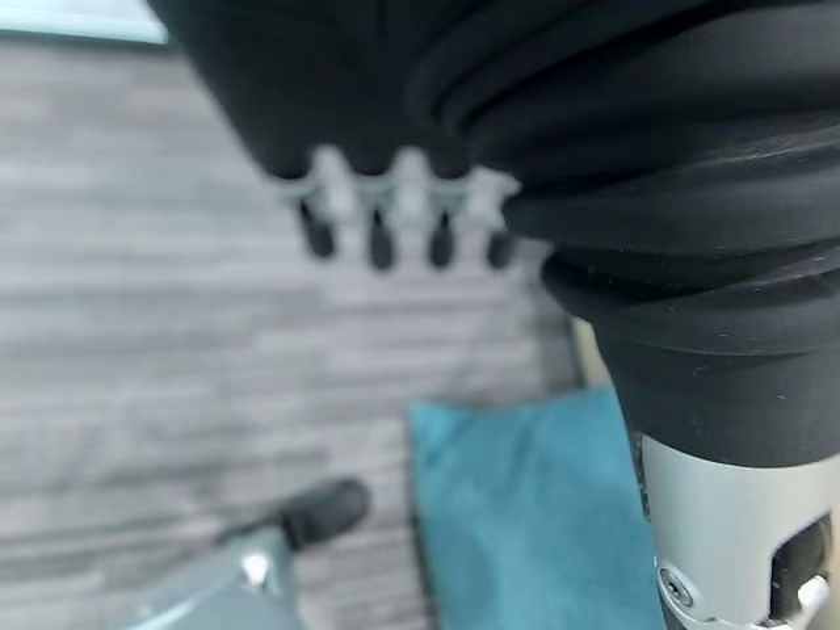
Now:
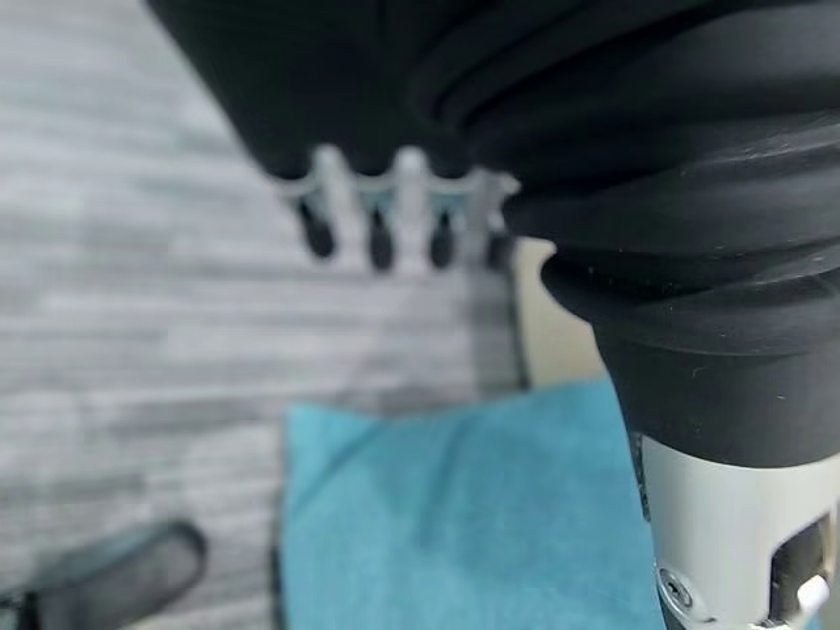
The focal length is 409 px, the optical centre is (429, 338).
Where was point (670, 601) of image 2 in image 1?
on the gripper
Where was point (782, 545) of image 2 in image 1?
on the gripper
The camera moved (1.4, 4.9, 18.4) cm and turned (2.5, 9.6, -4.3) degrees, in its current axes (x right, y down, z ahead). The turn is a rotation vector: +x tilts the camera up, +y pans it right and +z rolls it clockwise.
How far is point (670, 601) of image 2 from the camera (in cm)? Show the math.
Same point in image 1: it moves with the camera, so can't triangulate
Depth by eye ≈ 11.9 cm
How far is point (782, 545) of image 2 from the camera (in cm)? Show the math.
Same point in image 1: it moves with the camera, so can't triangulate
Depth by eye ≈ 9.3 cm
